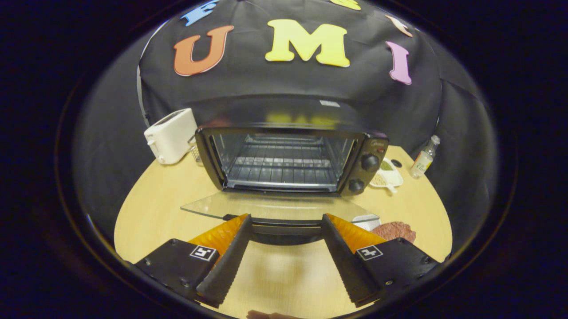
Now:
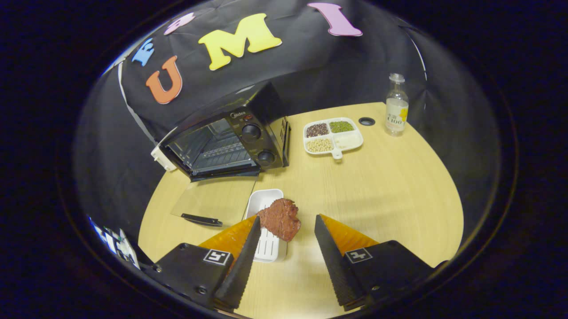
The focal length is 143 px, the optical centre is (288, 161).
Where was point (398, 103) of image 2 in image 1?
[428, 157]
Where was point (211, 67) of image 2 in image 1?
[267, 56]
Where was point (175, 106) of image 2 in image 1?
[196, 83]
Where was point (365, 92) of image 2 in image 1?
[388, 133]
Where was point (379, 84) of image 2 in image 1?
[399, 129]
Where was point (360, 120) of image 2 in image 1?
[391, 161]
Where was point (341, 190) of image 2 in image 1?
[395, 217]
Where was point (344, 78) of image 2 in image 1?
[379, 118]
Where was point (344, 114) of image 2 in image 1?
hidden
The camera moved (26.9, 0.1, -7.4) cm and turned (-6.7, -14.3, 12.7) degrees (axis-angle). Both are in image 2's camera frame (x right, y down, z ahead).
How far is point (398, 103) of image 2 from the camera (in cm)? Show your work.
In image 1: (428, 157)
Lens distortion: too large to triangulate
Depth ≈ 24.8 cm
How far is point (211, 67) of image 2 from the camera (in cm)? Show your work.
In image 1: (267, 56)
Lens distortion: too large to triangulate
Depth ≈ 44.7 cm
